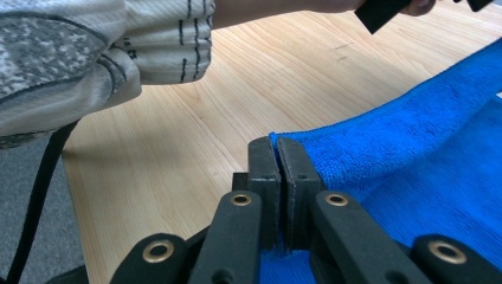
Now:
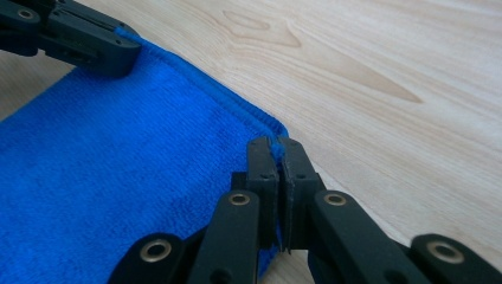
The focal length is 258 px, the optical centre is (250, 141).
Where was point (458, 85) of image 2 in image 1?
out of view
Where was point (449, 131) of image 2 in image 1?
out of view
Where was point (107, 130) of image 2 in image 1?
out of view
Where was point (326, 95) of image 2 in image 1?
out of view
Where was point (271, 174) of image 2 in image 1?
on the gripper
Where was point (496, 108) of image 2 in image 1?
out of view
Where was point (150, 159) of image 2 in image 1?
out of view
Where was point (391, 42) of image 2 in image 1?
out of view
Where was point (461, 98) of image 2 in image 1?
out of view
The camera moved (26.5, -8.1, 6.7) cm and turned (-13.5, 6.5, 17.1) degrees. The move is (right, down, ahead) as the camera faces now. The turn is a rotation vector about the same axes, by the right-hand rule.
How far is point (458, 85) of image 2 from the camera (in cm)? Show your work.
Match in image 1: out of view, so can't triangulate
Estimated depth ≈ 13.2 cm
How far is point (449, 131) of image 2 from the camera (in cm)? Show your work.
Match in image 1: out of view, so can't triangulate
Estimated depth ≈ 12.1 cm
